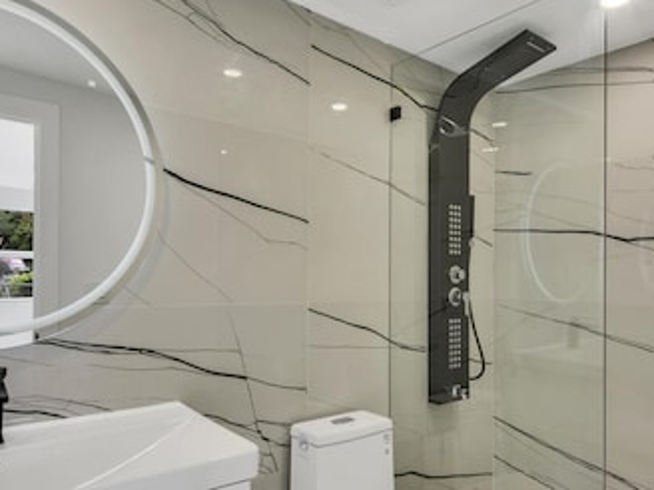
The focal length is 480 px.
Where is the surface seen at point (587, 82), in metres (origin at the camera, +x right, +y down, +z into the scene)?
(0.89, -0.55, 1.77)

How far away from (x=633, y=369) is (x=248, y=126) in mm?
1871

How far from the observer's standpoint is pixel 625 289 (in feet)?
7.01

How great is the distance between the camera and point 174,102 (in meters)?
1.47

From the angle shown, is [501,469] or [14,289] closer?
[14,289]

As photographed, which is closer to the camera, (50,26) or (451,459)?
(50,26)

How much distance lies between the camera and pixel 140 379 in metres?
1.34

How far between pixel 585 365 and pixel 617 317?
19.8 inches

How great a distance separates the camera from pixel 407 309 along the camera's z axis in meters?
2.07

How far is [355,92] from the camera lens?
1.98 m

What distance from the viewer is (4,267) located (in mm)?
1174

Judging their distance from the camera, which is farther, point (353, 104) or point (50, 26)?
point (353, 104)

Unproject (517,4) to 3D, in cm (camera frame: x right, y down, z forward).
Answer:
(67, -85, 185)

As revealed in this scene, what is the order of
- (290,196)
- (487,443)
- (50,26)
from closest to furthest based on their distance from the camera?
(50,26) → (290,196) → (487,443)

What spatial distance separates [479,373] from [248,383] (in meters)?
1.05

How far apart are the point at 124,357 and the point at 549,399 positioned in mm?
1548

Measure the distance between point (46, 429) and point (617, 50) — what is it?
8.50ft

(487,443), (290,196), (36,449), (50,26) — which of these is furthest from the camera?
(487,443)

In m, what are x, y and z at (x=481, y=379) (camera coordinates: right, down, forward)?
(0.65, 0.59, 2.08)

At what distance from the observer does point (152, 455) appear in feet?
3.41

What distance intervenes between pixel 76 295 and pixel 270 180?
2.36 ft

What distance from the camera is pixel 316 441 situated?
1564 millimetres

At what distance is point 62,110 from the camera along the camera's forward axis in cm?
130
